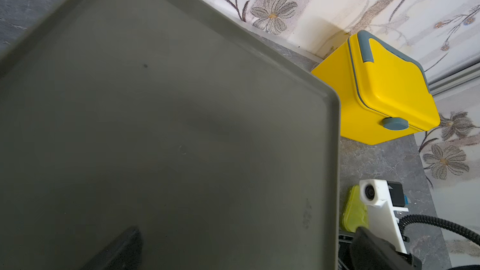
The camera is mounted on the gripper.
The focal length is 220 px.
Operator: Going 62 centimetres along the direction the fingers point: short of the yellow plastic box at <377, 80> still? Yes or no?
Robot: No
Operator: The yellow plastic box at <377, 80>, left of the hand or right of it?
Robot: right
